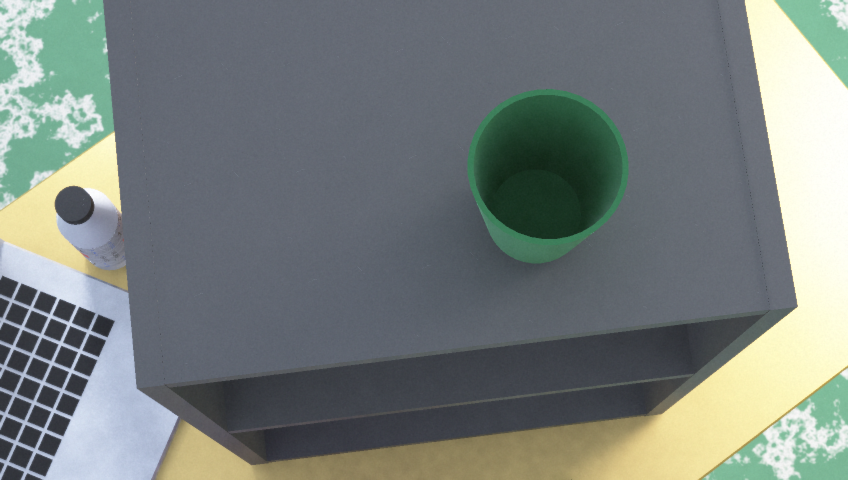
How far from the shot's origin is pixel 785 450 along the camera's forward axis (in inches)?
93.35

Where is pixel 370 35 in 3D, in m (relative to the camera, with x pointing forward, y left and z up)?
(0.938, 0.031, 0.117)

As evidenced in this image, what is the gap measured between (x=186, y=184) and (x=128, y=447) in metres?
0.574

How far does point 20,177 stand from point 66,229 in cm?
115.1

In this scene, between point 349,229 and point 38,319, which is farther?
point 38,319

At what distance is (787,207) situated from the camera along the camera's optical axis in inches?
58.67

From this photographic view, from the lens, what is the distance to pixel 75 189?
4.384 feet

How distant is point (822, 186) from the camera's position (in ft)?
4.902

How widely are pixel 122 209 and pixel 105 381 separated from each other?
564 mm

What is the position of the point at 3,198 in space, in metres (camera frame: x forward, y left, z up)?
(2.460, 0.634, 0.063)

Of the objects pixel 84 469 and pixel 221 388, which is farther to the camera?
pixel 84 469

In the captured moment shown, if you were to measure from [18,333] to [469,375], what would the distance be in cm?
49.0

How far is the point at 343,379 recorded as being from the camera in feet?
3.841

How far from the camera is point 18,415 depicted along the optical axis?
144.3 cm

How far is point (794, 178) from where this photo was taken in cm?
149.6

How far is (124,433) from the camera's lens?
1440 mm
